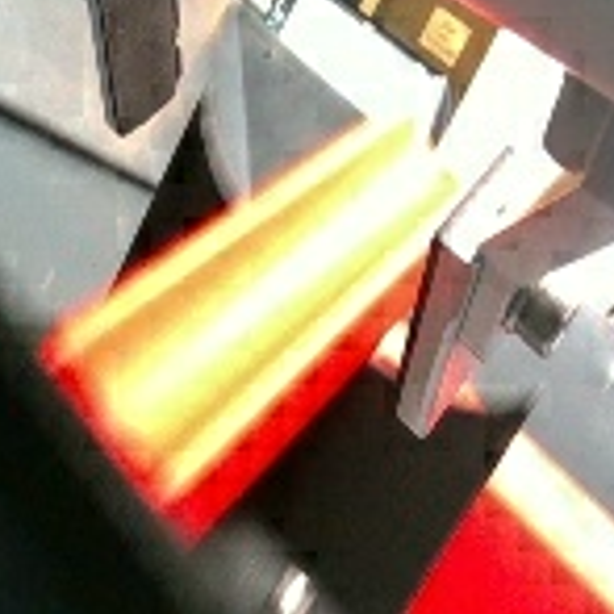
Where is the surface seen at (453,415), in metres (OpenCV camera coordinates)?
(0.038, 0.021, 0.174)

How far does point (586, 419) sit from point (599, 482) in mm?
40

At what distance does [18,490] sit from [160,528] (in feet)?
0.149

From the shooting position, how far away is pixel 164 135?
1.686 feet

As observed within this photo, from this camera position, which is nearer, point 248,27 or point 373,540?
point 373,540

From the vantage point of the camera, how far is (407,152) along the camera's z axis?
21.4cm

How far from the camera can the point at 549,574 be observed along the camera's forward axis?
21.9 centimetres

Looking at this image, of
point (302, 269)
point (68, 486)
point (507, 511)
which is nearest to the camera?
point (68, 486)

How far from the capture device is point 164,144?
0.512m

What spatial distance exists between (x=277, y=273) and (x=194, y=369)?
34 millimetres

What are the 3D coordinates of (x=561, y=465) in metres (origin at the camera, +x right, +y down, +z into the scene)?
(0.210, 0.100, 0.559)

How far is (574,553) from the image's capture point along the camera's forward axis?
22.1 cm

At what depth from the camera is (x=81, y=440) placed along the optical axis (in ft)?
0.316

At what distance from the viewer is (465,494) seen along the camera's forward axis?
172mm

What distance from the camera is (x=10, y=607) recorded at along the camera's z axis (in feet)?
0.362

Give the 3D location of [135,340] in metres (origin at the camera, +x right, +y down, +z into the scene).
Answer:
(-0.037, 0.005, 0.136)

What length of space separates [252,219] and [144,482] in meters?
0.077

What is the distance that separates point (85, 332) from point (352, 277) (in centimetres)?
7.5

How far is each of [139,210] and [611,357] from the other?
15.89 inches

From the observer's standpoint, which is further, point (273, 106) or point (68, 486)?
point (273, 106)

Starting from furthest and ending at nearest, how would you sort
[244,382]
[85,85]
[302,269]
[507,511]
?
[85,85], [507,511], [302,269], [244,382]

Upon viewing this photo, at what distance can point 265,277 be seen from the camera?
163 mm
